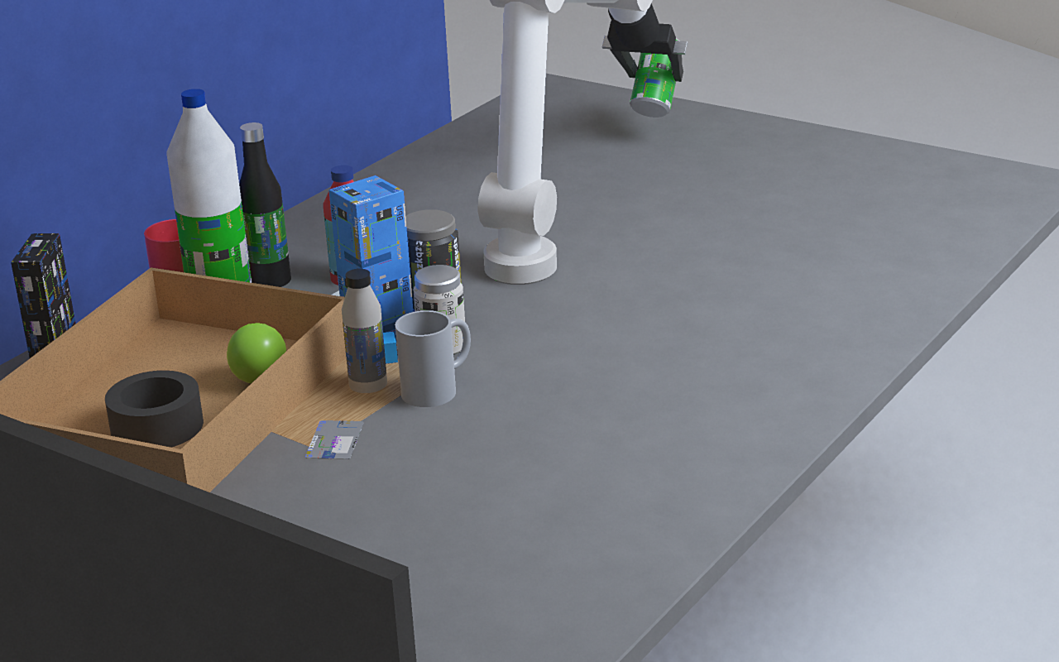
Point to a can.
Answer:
[653,85]

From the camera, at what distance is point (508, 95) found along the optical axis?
240.4 centimetres

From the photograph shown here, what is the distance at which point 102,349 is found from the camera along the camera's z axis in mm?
2308

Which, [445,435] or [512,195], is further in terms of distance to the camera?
[512,195]

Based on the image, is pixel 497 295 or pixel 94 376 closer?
pixel 94 376

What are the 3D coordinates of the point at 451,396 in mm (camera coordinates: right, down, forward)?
(-96, 81, 2197)

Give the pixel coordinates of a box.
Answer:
(374, 242)

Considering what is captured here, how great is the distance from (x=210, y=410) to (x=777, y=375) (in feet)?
2.30

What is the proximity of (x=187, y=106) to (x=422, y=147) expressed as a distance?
69.6 cm

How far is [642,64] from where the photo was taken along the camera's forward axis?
2866 millimetres

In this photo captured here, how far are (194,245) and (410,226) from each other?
295mm

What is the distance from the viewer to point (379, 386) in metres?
2.23

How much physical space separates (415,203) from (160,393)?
26.73 inches

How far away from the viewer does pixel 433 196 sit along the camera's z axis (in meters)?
2.76

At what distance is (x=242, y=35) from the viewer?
289.4 centimetres

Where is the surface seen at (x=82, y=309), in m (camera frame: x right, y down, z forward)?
(-0.685, -0.032, 2.738)

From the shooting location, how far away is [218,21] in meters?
2.84

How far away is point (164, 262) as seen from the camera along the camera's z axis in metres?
2.44

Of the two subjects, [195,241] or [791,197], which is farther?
[791,197]
